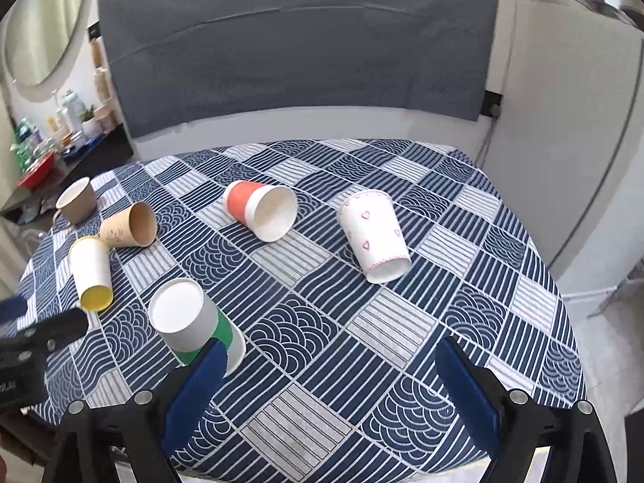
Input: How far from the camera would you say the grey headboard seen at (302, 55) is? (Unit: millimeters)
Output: approx. 559 millimeters
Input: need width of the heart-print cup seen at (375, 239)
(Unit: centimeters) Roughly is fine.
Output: approx. 6 centimeters
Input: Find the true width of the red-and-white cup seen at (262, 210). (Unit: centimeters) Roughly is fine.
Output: approx. 6 centimeters
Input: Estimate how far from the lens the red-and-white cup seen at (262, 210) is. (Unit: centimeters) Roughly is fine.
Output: approx. 32 centimeters
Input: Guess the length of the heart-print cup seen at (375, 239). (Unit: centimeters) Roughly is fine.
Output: approx. 11 centimeters
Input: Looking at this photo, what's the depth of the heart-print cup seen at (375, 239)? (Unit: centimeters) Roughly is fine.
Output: approx. 28 centimeters
